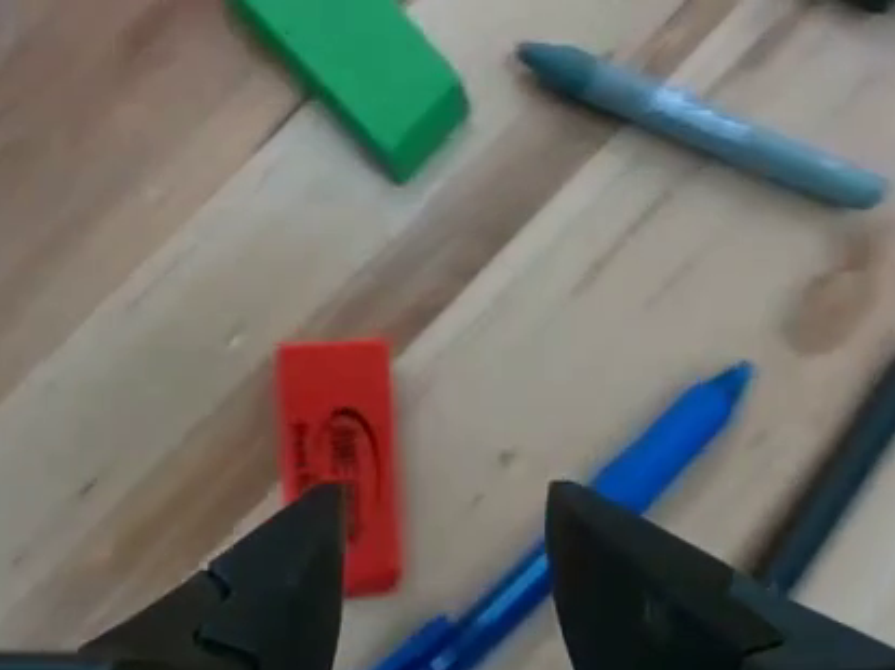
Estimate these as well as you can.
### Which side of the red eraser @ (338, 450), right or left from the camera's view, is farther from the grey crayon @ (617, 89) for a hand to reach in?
left

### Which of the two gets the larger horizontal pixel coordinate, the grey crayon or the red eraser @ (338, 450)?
the grey crayon

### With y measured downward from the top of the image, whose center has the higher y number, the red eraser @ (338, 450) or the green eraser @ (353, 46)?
the red eraser

